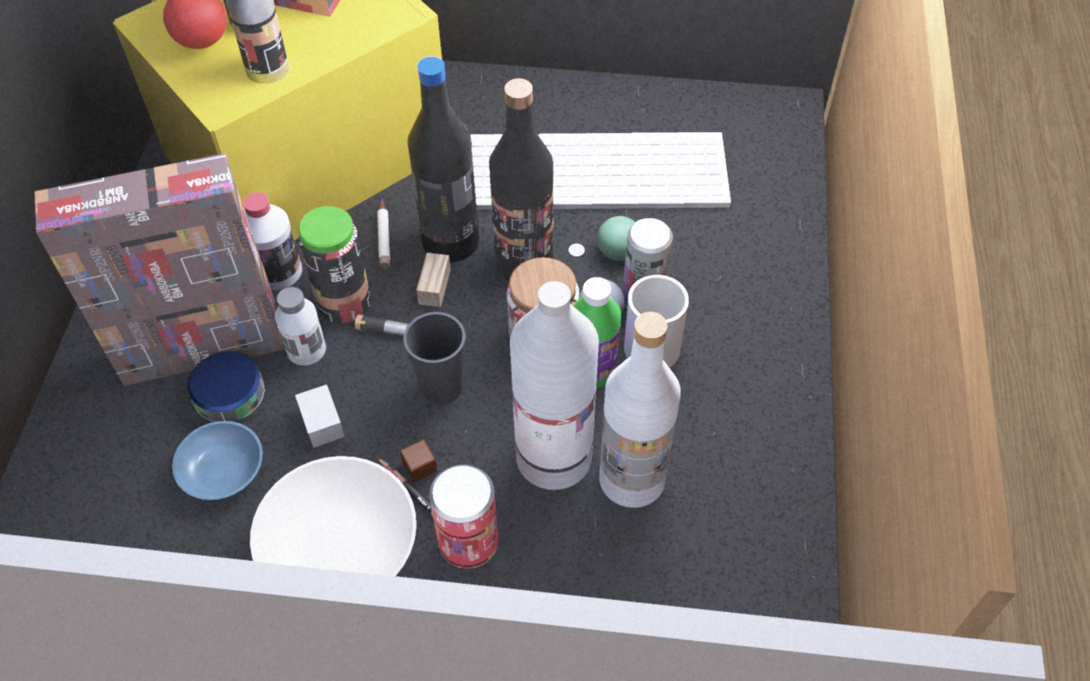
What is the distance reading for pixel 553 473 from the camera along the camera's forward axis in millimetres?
1271

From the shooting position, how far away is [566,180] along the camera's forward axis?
1.55m

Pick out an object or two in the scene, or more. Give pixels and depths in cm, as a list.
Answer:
- bottle (639, 419): 113.5 cm

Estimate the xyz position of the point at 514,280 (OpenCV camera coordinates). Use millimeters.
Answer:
(-35, -70, 1337)

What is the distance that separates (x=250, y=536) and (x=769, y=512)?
0.57 metres

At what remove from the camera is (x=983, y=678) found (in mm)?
684

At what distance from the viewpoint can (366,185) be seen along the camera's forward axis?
1537 mm

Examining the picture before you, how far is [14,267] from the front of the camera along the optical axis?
139.5 cm

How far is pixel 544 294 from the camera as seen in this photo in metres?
1.07

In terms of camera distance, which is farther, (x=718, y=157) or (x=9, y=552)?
(x=718, y=157)

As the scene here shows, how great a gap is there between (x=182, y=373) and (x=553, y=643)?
2.703ft

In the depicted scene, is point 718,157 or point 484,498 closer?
point 484,498

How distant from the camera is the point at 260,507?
49.04 inches

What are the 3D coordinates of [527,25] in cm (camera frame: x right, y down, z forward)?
(-2.5, -45.1, 164.0)

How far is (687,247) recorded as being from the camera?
1504 millimetres

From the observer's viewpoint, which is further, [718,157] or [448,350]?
[718,157]

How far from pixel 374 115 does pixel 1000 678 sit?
1037 millimetres

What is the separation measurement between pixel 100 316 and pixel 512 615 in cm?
77.1
